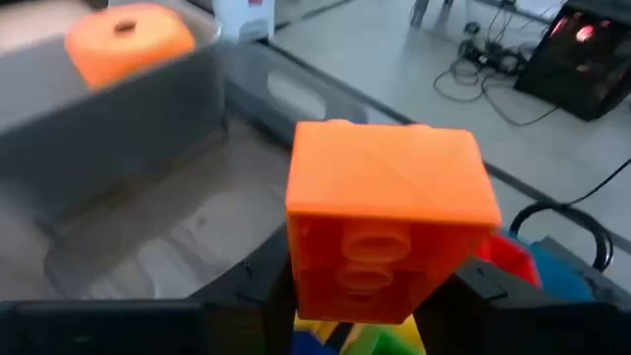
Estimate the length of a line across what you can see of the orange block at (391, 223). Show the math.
Physical span ≈ 3.4 cm
Edge pixels: (287, 218), (493, 229)
Span in the image = √((493 - 287)² + (229 - 218)²) = 206 px
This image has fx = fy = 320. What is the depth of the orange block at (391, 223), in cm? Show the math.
Depth = focal length · physical span / span in the image = 320 · 3.4 / 206 = 5.3 cm
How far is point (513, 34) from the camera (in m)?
2.15
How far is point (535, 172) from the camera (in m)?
1.44
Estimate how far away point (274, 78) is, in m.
0.23
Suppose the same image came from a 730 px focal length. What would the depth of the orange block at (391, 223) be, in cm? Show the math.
Depth = focal length · physical span / span in the image = 730 · 3.4 / 206 = 12.0 cm
